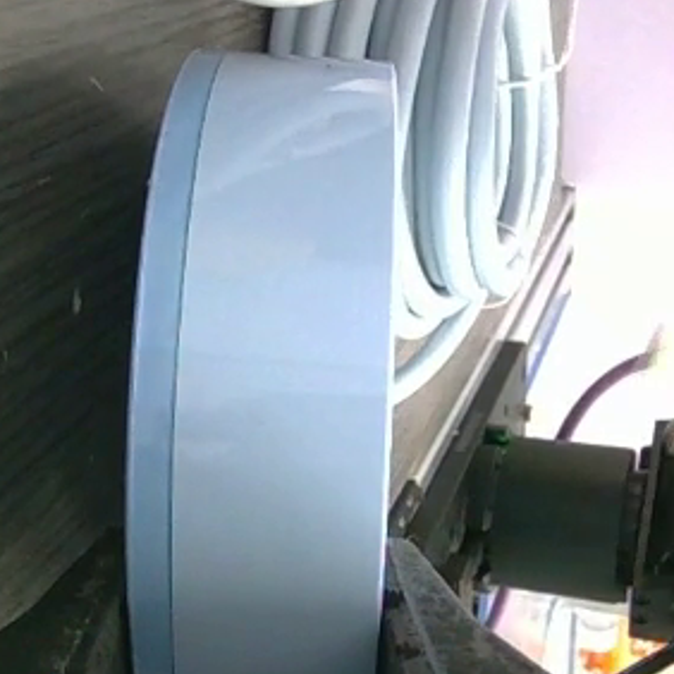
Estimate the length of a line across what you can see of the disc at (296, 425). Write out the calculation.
Physical span: about 2.6 cm
Endpoints: (129, 420), (387, 428)
Span in the image = sqrt((387 - 129)^2 + (428 - 420)^2) = 258 px
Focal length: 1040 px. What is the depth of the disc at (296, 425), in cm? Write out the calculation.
Distance from the camera = focal length * physical span / span in the image = 1040 * 2.6 / 258 = 10.5 cm
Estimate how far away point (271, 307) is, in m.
0.10
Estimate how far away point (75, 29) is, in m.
0.15
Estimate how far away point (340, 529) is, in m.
0.11
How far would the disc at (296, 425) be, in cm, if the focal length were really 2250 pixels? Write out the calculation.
Distance from the camera = focal length * physical span / span in the image = 2250 * 2.6 / 258 = 22.7 cm
